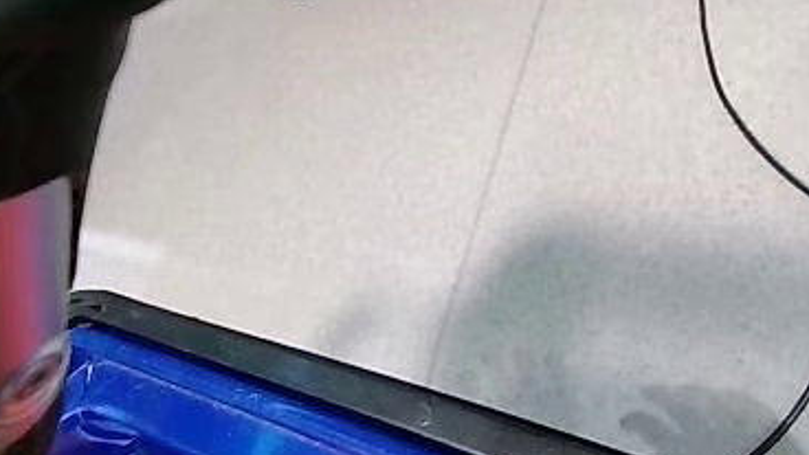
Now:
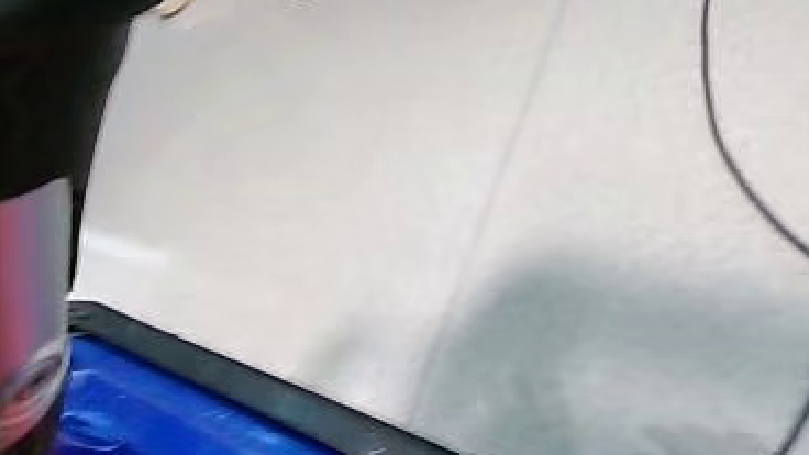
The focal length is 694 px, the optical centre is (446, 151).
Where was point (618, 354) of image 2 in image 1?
[632, 314]
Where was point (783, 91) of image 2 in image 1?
[783, 40]
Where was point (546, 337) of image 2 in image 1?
[557, 301]
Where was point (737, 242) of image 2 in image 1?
[745, 195]
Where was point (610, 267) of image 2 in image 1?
[617, 227]
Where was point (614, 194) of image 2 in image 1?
[617, 155]
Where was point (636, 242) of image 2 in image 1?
[643, 201]
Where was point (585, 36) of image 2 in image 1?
out of view
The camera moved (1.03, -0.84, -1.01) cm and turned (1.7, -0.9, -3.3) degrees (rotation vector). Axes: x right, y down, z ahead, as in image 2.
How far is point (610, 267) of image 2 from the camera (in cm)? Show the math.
Match in image 1: (617, 227)
Lens distortion: small
Without the rotation = (617, 227) rotated by (-1.7, 0.9, 3.3) degrees = (624, 258)
Shift in x = 624 - 610 = 14 px
Pixels from centre = 624 - 446 = 178 px
Depth = (focal length × move right - pixels from centre × move ahead) / shift = (694 × 1.03 - 178 × (-1.01)) / 14 = (714.82 - (-179.78)) / 14 = 894.6 / 14 = 63.9 cm
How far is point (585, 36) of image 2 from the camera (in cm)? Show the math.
Match in image 1: out of view, so can't triangulate
Estimated depth ≈ 78.7 cm
